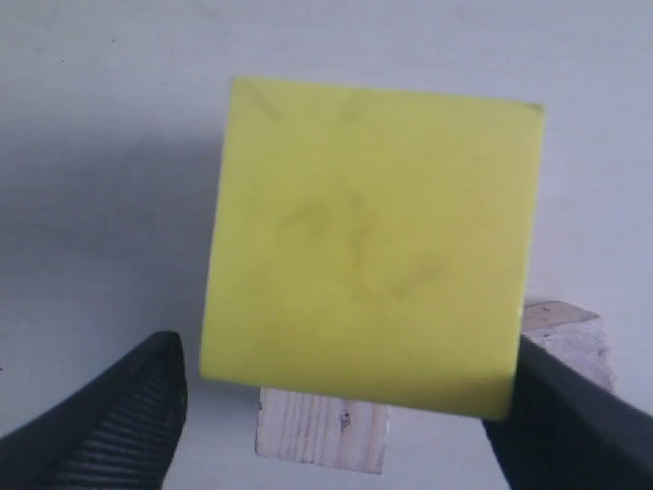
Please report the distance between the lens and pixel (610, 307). 8.9 in
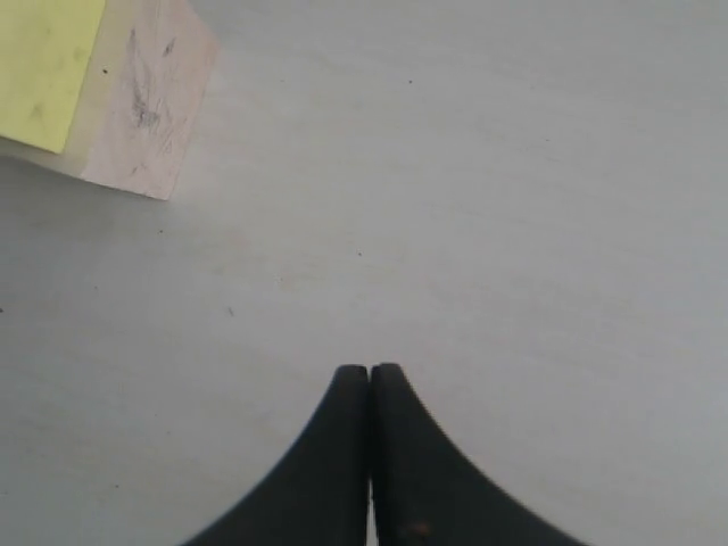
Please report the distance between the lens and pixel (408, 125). 10.5 in
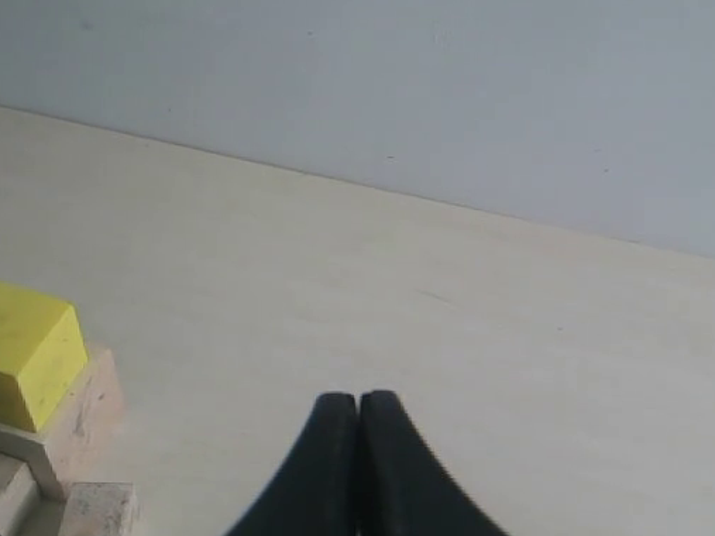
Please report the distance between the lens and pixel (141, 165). 29.9 in
